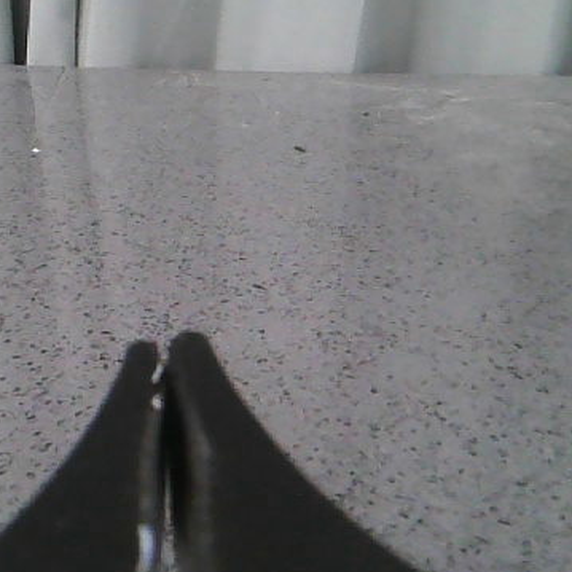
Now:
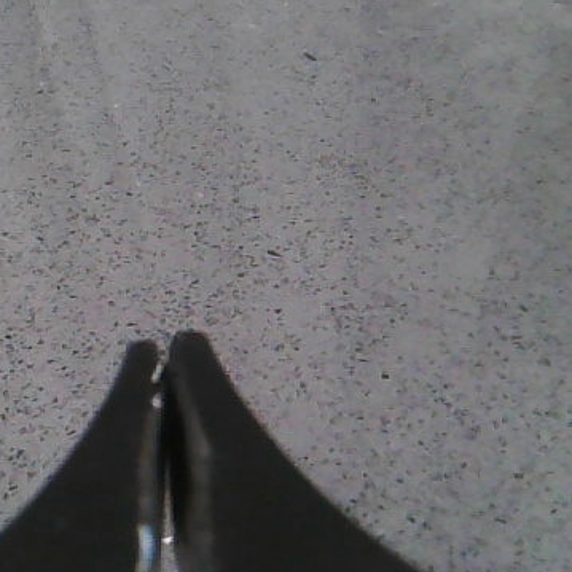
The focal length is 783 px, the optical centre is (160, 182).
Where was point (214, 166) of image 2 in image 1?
[201, 219]
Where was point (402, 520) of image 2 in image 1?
[394, 515]
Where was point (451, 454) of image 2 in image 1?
[447, 461]
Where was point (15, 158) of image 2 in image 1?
[1, 200]
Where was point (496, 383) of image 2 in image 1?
[492, 404]
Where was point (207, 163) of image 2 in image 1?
[195, 216]
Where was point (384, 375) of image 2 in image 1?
[373, 390]
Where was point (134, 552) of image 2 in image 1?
on the gripper
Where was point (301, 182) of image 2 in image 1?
[289, 236]
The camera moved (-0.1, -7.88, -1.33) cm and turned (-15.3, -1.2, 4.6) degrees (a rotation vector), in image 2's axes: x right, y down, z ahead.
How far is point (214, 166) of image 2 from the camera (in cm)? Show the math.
In image 1: (201, 219)
Lens distortion: small
Without the rotation = (201, 219) rotated by (15.3, 1.2, -4.6) degrees = (213, 3)
Shift in y = 3 - 166 = -163 px
Pixels from centre = 3 - 182 = -179 px
Depth = (focal length * move down - pixels from centre * move ahead) / shift = (783 * (-7.88) - (-179) * (-1.33)) / (-163) = (-6170.04 - 238.07) / (-163) = -6408.11 / (-163) = 39.3 cm
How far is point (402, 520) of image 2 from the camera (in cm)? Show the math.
In image 1: (394, 515)
Lens distortion: small
Without the rotation = (394, 515) rotated by (15.3, 1.2, -4.6) degrees = (412, 271)
Shift in y = 271 - 520 = -249 px
Pixels from centre = 271 - 182 = 89 px
Depth = (focal length * move down - pixels from centre * move ahead) / shift = (783 * (-7.88) - 89 * (-1.33)) / (-249) = (-6170.04 - (-118.37)) / (-249) = -6051.67 / (-249) = 24.3 cm
